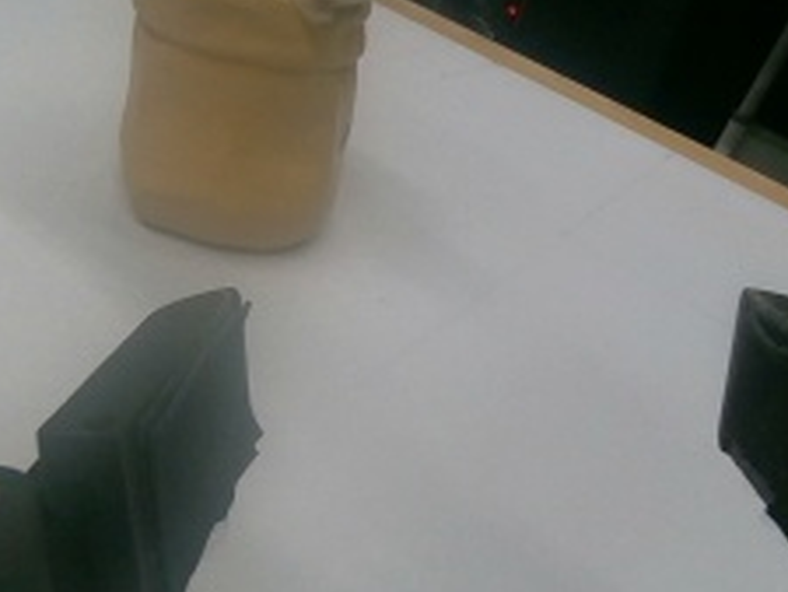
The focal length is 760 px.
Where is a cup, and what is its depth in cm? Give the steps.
Location: (236, 92)
Opposite edges: (130, 59), (357, 80)
Span in the image = √((357 - 130)² + (80 - 59)²) = 228 px
Actual span ≈ 6.4 cm
Depth = focal length · actual span / span in the image = 760 · 6.4 / 228 = 21.3 cm
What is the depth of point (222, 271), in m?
0.23
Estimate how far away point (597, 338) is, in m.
0.26
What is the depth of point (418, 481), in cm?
18.5
